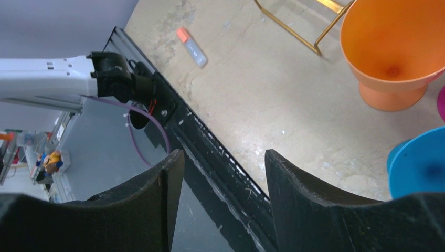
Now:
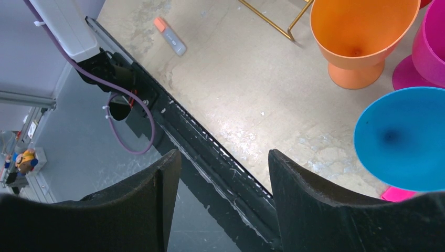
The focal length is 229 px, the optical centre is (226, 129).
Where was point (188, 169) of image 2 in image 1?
[202, 184]
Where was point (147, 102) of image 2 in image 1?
[165, 112]
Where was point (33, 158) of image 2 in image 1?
[59, 160]
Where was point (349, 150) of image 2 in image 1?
[381, 180]
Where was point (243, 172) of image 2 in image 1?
[259, 194]
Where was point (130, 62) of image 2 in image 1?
[152, 71]
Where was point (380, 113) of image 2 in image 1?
[422, 145]
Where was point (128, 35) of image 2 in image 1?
[152, 45]
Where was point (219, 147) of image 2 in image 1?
[235, 165]
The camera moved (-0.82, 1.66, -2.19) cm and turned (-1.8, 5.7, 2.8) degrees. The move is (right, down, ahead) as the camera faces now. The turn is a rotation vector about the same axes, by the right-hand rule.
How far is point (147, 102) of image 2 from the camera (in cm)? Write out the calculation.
Same point in image 1: (165, 112)
Lens distortion: small
With the camera's turn undone = (165, 112) rotated by (1.8, -5.7, -2.8) degrees = (139, 108)
Disparity in x = 139 - 147 = -8 px, too small to triangulate
Depth by eye ≈ 52.5 cm
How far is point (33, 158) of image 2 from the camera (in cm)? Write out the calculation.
Same point in image 1: (59, 160)
Lens distortion: small
With the camera's turn undone = (59, 160) rotated by (1.8, -5.7, -2.8) degrees = (24, 164)
Disparity in x = 24 - 33 = -9 px, too small to triangulate
Depth by eye ≈ 70.1 cm
